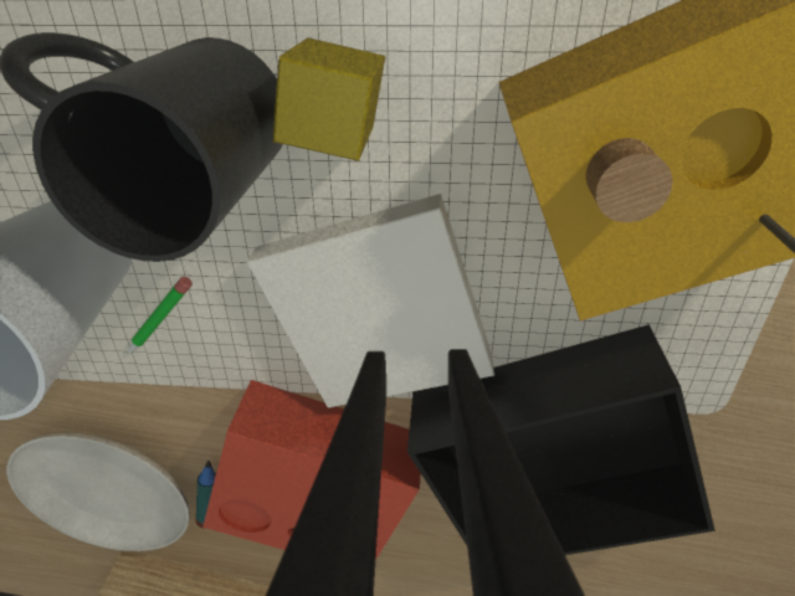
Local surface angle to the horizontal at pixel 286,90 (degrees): 0
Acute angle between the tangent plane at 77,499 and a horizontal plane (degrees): 1
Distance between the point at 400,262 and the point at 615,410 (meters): 0.201
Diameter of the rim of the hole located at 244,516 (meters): 0.042
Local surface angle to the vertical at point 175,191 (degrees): 0
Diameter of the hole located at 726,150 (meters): 0.033
